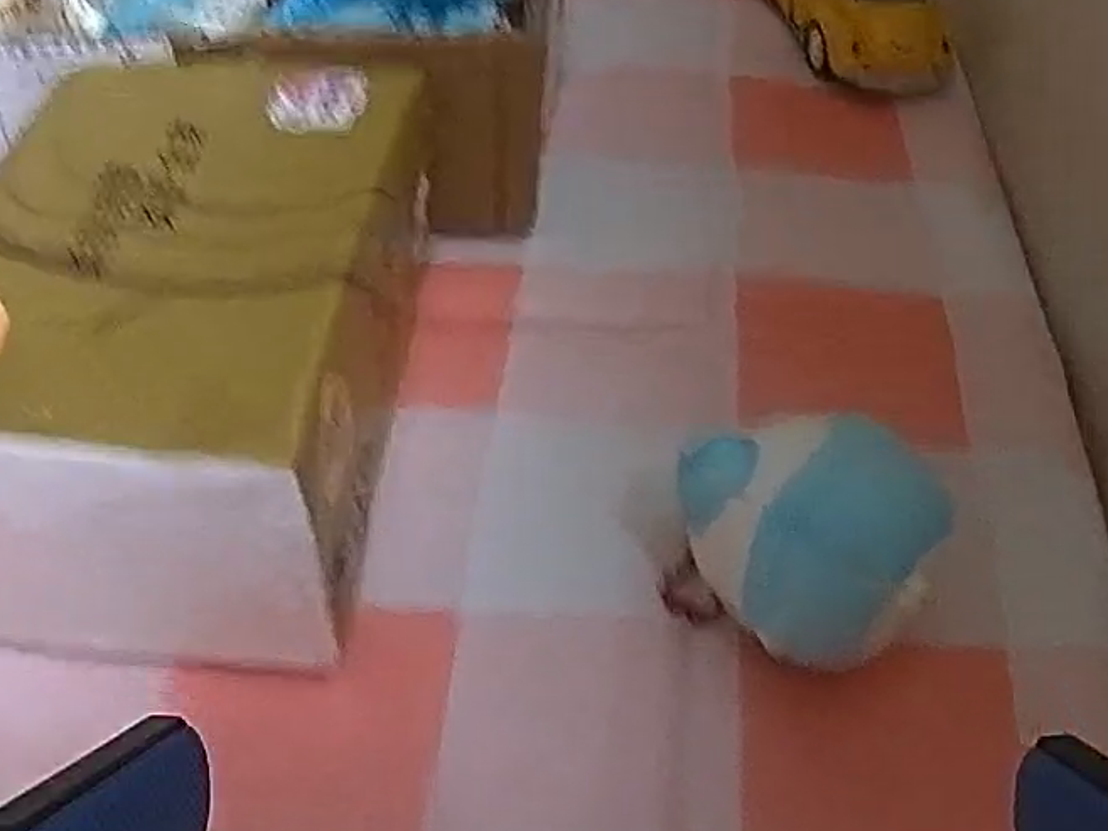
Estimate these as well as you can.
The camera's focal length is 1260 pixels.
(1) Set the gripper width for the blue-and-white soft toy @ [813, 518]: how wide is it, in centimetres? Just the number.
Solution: 4.9
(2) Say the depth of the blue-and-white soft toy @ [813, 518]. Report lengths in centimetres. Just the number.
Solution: 21.9
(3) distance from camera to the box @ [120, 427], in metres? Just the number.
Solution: 0.198
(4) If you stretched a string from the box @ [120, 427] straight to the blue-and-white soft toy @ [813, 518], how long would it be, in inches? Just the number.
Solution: 4.7
